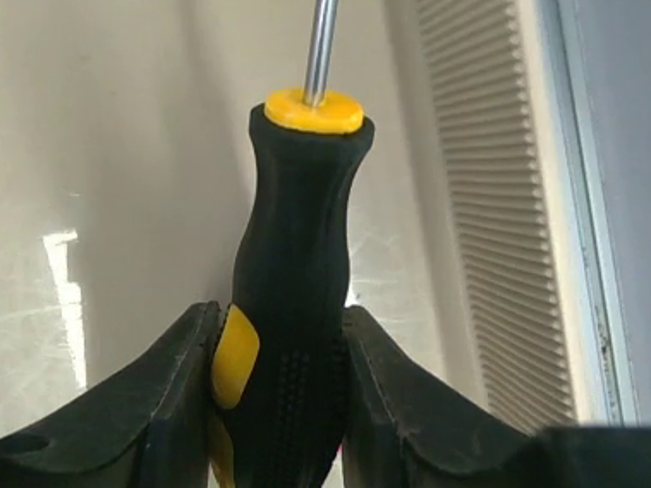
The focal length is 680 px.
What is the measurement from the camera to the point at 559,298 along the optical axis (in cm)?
12.8

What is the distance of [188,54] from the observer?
0.140m

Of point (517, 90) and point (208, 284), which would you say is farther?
point (208, 284)

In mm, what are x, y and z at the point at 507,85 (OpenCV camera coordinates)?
(34, -29, 126)

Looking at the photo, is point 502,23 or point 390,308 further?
point 390,308

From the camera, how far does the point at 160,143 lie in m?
0.141

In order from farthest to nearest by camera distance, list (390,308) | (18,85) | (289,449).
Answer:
(390,308)
(18,85)
(289,449)

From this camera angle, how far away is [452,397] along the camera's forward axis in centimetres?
9.1

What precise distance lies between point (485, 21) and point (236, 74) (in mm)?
52

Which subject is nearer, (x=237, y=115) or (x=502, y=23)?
(x=502, y=23)

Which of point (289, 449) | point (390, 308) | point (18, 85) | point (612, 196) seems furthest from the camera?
point (612, 196)

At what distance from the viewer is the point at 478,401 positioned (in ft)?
0.540

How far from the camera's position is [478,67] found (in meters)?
0.134

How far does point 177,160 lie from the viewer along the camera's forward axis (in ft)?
0.468

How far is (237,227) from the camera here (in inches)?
5.81

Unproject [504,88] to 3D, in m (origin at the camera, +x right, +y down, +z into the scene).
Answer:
(0.033, -0.029, 0.128)

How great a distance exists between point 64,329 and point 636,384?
0.407 m

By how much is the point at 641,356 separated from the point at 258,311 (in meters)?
0.400

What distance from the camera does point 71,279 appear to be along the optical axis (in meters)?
0.141

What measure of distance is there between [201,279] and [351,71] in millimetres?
56

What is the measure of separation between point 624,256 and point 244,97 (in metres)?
0.352

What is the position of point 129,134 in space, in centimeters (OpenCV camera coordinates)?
(-4.1, -2.3, 14.0)

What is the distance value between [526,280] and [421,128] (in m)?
0.042
